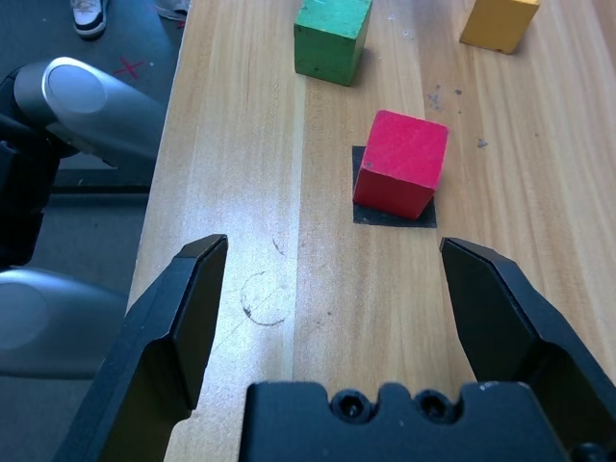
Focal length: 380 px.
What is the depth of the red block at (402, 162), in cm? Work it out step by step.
Physical span ≈ 5.4 cm
Edges: (389, 212), (414, 119)
Span in the image = √((414 - 389)² + (212 - 119)²) = 96 px
Depth = focal length · physical span / span in the image = 380 · 5.4 / 96 = 21.4 cm
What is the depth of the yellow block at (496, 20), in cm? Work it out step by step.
Physical span ≈ 4.0 cm
Edges: (469, 14), (526, 27)
Span in the image = √((526 - 469)² + (27 - 14)²) = 58 px
Depth = focal length · physical span / span in the image = 380 · 4.0 / 58 = 26.2 cm
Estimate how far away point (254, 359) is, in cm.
19.8
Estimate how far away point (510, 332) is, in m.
0.086
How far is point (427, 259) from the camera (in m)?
0.219
